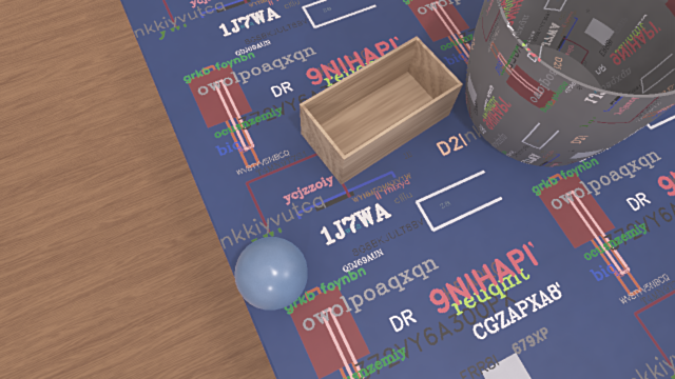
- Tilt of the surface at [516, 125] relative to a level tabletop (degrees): 84
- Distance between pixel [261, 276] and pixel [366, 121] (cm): 19
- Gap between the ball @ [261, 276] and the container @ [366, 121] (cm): 8
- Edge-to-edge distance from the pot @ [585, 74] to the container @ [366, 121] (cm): 1
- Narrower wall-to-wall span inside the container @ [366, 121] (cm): 6
